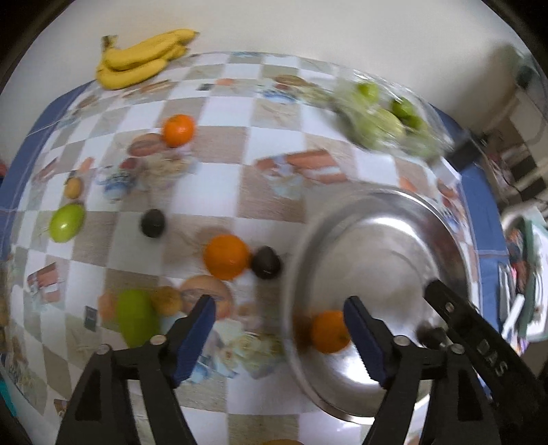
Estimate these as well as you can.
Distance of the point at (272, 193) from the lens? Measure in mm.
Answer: 206
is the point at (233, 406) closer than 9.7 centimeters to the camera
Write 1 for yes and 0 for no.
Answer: 0
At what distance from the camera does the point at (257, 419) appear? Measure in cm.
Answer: 14.0
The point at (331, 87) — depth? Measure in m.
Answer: 0.280
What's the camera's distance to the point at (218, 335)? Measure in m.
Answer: 0.161
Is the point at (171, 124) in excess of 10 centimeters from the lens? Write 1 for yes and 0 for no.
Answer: 1
